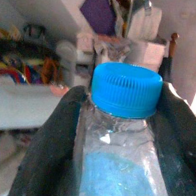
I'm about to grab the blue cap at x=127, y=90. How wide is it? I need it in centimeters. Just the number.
2.9

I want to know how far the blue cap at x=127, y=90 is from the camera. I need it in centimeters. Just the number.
7.2

